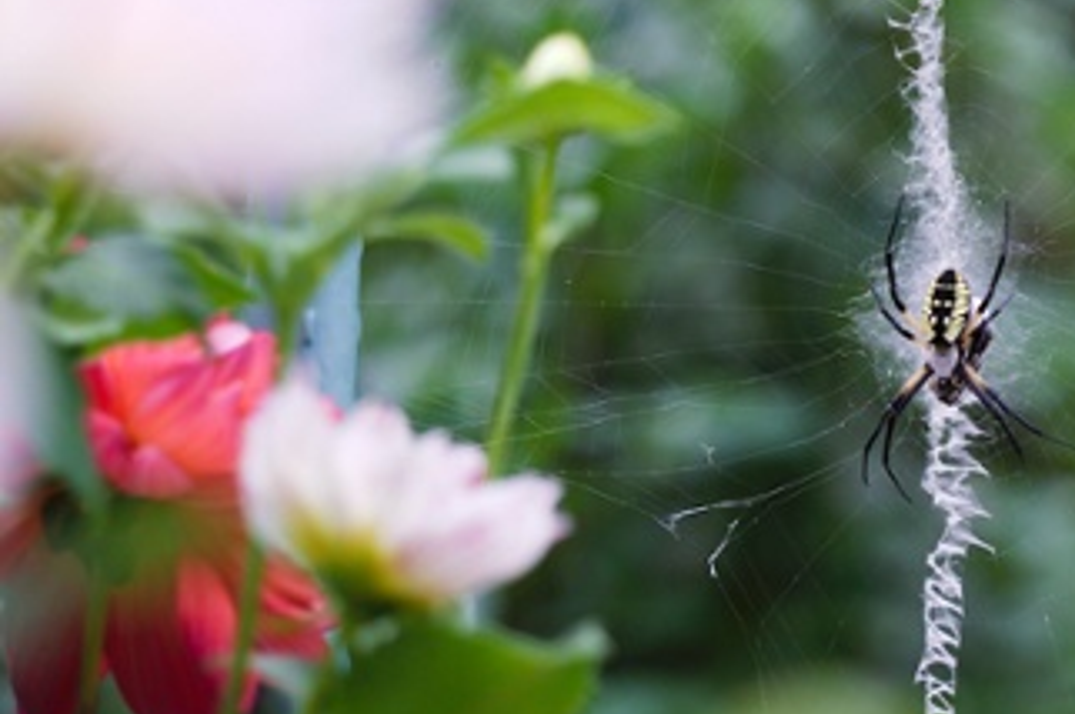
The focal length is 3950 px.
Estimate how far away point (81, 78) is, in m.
0.672
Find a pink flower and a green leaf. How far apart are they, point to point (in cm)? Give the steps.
Pink flower: pixel (388, 502), depth ≈ 67.9 cm
Green leaf: pixel (455, 708), depth ≈ 68.2 cm
Gap in the image plane ≈ 3.8 cm
Depth gap = 68.2 - 67.9 = 0.3 cm
Straight-line distance = √(gap in the image plane² + depth gap²) = √(3.8² + 0.3²) = 3.8 cm
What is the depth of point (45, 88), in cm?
67.2
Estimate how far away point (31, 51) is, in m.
0.669
